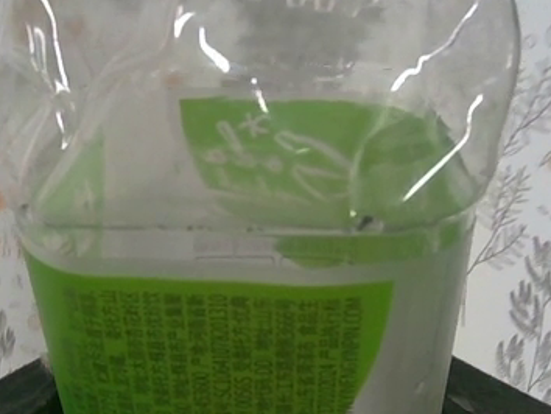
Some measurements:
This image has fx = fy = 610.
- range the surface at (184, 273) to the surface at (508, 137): 11.3 in
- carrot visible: false
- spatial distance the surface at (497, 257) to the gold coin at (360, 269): not visible
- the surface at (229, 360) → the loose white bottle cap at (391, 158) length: no loose white bottle cap in this image
